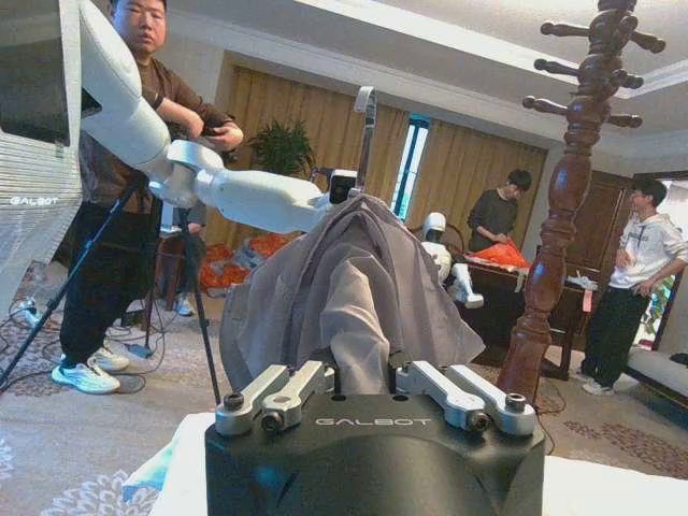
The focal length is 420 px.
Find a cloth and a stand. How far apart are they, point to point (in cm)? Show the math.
Cloth: pixel (653, 242), depth ≈ 296.5 cm
Stand: pixel (118, 206), depth ≈ 157.4 cm
Gap in the image plane ≈ 306.3 cm
Depth gap = 296.5 - 157.4 = 139.1 cm
Total distance = √(gap in the image plane² + depth gap²) = √(306.3² + 139.1²) = 336.4 cm
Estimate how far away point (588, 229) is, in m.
4.691
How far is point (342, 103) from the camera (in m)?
5.017
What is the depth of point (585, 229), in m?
4.678
